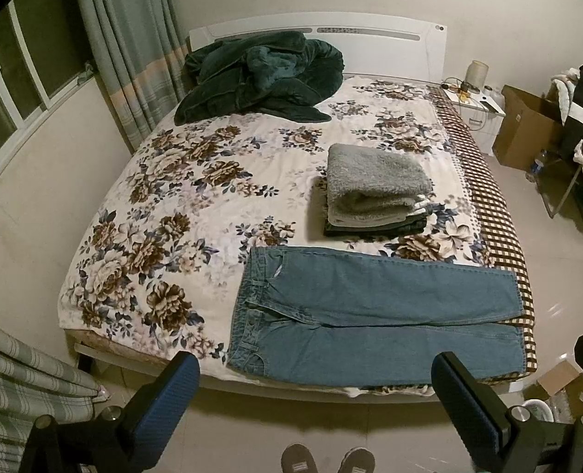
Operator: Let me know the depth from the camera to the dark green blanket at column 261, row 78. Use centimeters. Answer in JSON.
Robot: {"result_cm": 123.0}
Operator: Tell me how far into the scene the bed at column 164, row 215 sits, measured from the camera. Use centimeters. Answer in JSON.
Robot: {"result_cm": 98.8}
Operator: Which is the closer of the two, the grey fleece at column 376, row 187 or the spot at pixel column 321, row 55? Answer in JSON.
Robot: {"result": "grey fleece at column 376, row 187"}
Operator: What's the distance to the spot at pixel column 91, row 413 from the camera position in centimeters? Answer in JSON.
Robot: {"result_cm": 93.7}
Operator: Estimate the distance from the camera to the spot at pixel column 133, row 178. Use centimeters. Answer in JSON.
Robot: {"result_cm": 115.9}
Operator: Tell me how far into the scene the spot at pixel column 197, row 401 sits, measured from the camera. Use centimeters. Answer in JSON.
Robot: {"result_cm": 98.6}
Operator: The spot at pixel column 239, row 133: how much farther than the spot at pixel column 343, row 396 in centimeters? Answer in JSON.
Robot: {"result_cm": 60.5}
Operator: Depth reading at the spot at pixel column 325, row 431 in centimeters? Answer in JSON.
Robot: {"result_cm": 88.5}
